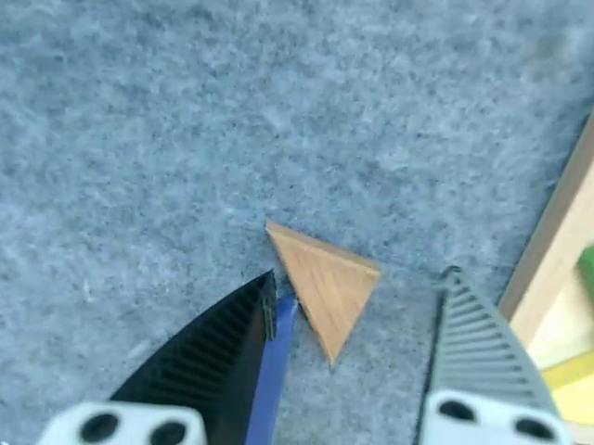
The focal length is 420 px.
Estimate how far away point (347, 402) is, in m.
0.14
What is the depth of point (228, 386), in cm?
8.7
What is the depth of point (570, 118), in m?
0.10
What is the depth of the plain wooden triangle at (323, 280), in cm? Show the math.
Real size: about 2.3 cm
Opposite edges: (296, 294), (370, 259)
Size in pixels = sqrt((370 - 296)^2 + (294 - 259)^2) = 82 px
Depth = focal length * real size / size in pixels = 420 * 2.3 / 82 = 11.8 cm
